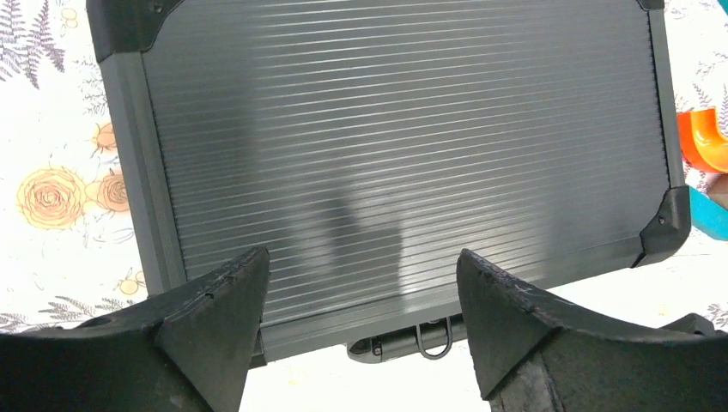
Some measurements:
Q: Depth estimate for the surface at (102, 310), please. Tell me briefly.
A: The camera is separated from the surface at (102, 310) by 10.0 inches.
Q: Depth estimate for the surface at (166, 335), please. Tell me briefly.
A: The camera is separated from the surface at (166, 335) by 2.9 inches.
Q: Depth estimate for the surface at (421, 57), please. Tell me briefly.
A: The camera is separated from the surface at (421, 57) by 7.7 inches.
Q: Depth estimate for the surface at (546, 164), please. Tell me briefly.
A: The camera is separated from the surface at (546, 164) by 8.4 inches.
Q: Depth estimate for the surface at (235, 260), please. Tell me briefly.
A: The camera is separated from the surface at (235, 260) by 4.9 inches.
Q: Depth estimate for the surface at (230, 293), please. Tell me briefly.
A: The camera is separated from the surface at (230, 293) by 4.2 inches.
